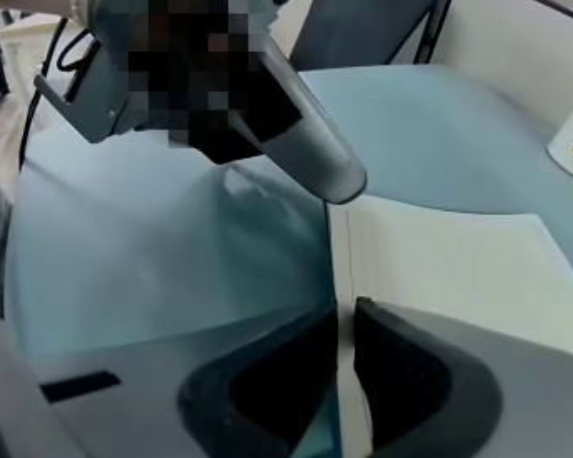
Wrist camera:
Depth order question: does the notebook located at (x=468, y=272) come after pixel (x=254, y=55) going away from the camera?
Yes
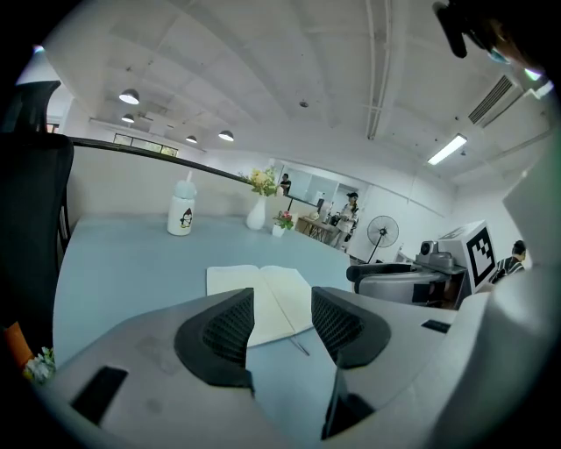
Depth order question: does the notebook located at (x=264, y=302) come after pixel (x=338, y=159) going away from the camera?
No
